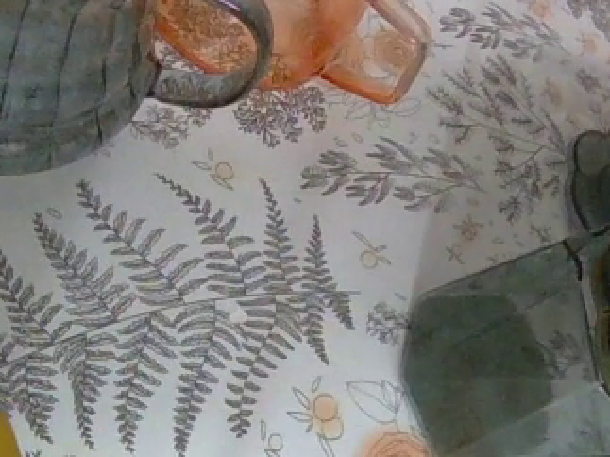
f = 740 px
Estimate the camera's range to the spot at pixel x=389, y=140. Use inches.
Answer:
13.7 in
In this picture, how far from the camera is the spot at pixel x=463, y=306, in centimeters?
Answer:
29.0 cm
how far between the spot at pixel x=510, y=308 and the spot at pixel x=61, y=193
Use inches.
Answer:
6.4 in
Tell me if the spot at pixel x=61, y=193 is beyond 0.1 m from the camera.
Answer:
yes
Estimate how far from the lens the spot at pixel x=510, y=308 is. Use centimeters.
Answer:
26.3 cm
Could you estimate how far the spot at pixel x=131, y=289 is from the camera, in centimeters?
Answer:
26.3 cm
